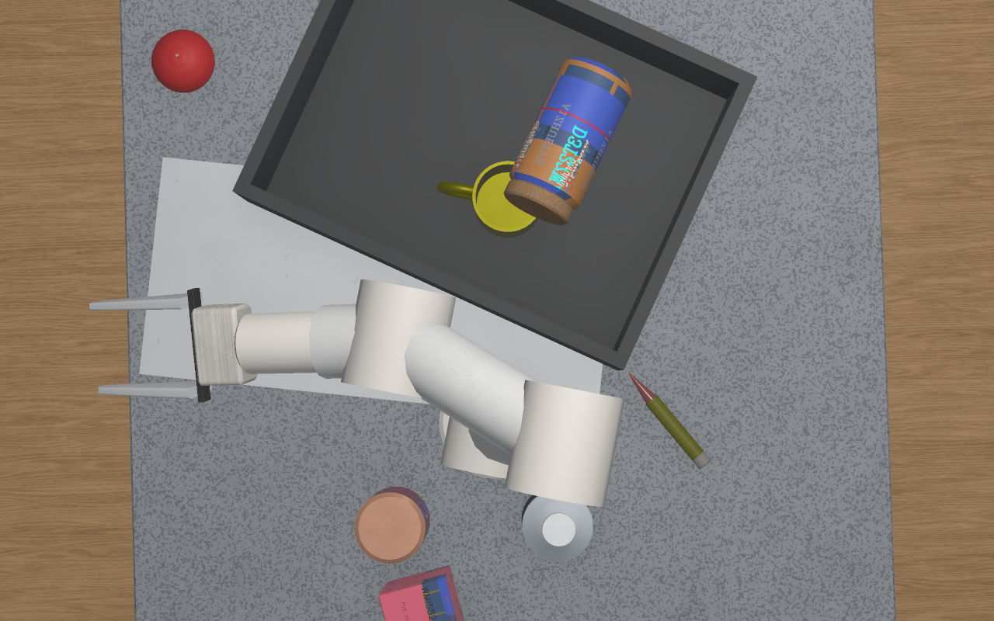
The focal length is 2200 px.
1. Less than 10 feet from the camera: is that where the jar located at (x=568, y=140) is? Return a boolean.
True
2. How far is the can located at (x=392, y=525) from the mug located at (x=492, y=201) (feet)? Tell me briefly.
Somewhere around 1.1 feet.
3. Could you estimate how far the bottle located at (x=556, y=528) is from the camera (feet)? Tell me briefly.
Estimated at 6.5 feet.
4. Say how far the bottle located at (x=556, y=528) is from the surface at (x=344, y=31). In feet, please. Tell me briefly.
1.8 feet
